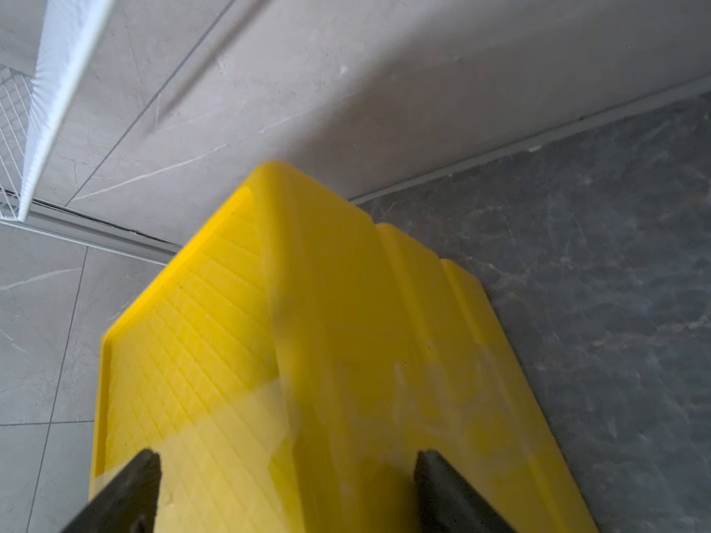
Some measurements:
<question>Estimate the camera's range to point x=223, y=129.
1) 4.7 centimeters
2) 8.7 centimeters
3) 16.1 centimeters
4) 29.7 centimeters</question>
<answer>4</answer>
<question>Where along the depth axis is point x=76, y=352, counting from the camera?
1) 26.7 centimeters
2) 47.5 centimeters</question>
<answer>2</answer>
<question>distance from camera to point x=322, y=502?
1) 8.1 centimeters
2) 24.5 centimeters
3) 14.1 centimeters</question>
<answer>1</answer>
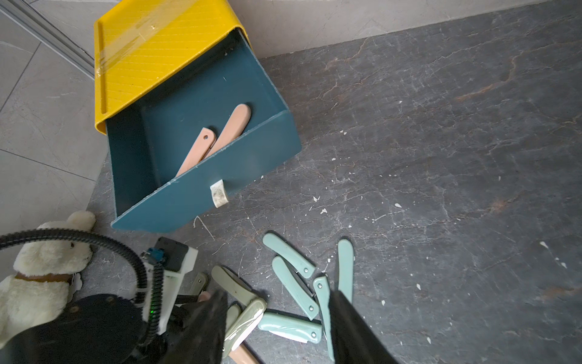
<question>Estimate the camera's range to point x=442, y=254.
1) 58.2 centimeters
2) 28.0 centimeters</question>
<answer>2</answer>
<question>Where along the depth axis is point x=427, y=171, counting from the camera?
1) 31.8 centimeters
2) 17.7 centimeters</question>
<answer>1</answer>
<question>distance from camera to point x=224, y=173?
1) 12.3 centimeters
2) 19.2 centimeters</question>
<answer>2</answer>
